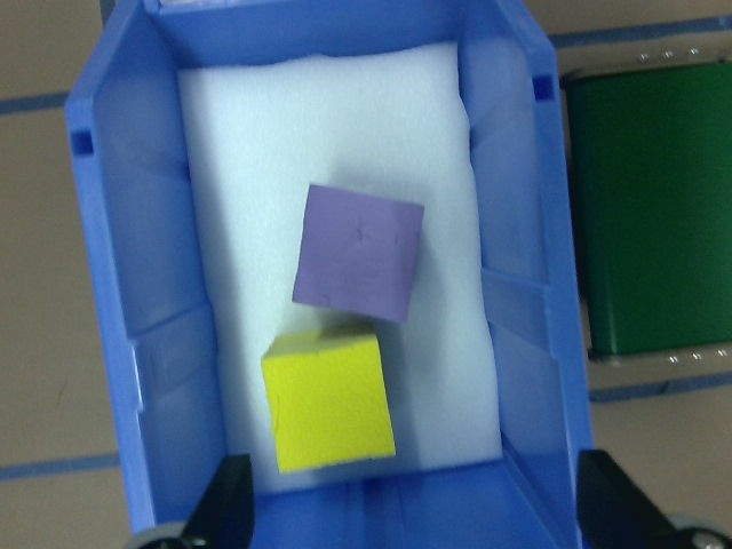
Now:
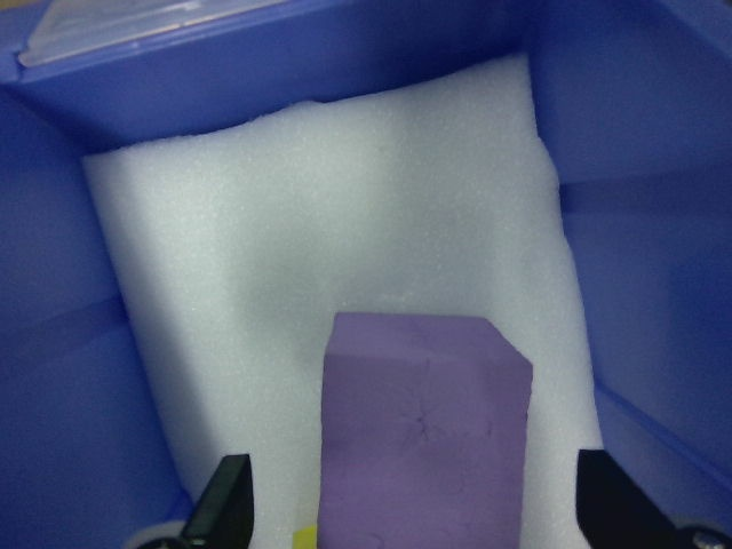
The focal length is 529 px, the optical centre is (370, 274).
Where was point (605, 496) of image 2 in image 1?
on the gripper
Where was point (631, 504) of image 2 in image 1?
on the gripper
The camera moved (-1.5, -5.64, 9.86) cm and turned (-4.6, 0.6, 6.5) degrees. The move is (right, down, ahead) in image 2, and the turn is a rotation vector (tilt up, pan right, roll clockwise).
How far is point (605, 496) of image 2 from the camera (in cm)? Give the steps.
Match in image 1: it moves with the camera, so can't triangulate
Estimated depth ≈ 12.3 cm
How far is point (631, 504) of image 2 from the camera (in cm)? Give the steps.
Match in image 1: it moves with the camera, so can't triangulate
Estimated depth ≈ 11.4 cm
